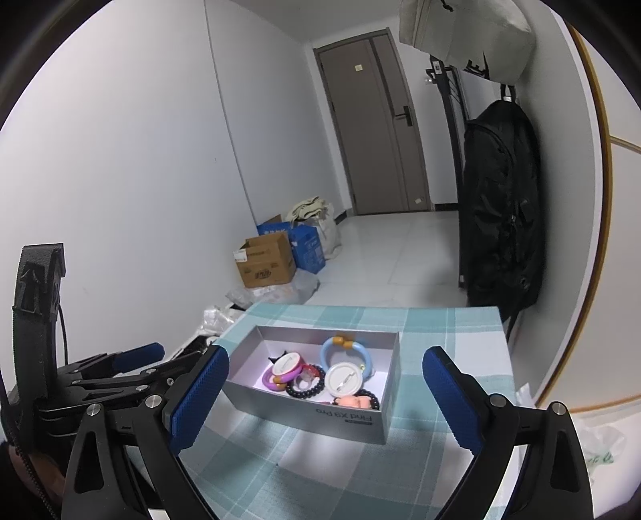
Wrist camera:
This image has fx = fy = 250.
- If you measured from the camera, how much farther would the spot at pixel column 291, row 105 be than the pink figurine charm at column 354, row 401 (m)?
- Estimated 1.46 m.
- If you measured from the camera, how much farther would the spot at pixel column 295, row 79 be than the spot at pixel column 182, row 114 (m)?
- Estimated 0.83 m.
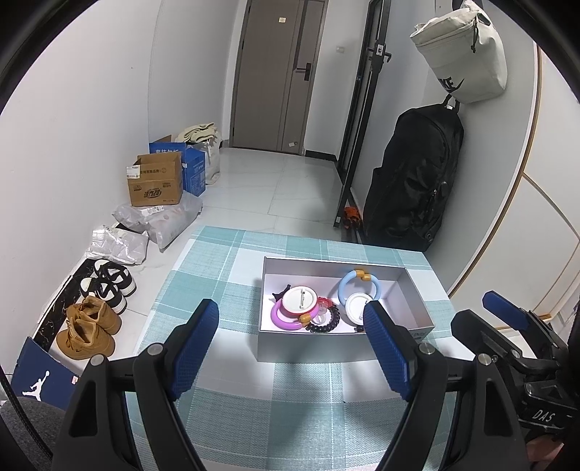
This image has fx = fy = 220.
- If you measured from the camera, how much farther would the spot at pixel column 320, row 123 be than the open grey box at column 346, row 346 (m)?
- Estimated 1.95 m.
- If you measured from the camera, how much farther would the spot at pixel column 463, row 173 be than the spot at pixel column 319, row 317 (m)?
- Estimated 0.16 m.
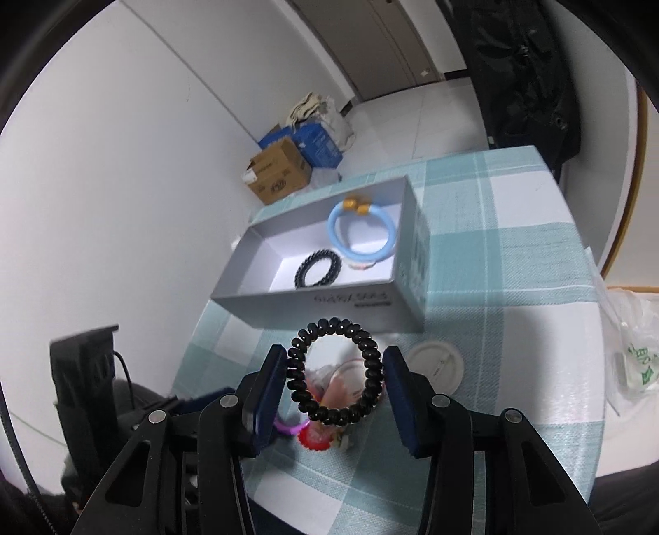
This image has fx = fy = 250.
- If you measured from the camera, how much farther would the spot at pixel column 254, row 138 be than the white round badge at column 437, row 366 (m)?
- Estimated 1.05 m.
